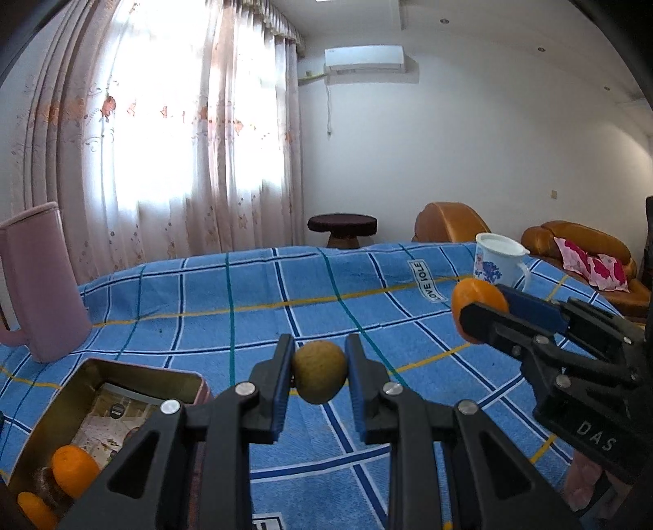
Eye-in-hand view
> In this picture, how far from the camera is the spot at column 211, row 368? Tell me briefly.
Estimated at 23.3 centimeters.
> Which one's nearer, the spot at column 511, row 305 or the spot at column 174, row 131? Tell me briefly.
the spot at column 511, row 305
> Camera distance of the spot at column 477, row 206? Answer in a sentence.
Its depth is about 207.5 centimeters.
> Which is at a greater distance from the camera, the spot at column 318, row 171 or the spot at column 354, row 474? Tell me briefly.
The spot at column 318, row 171, by depth.
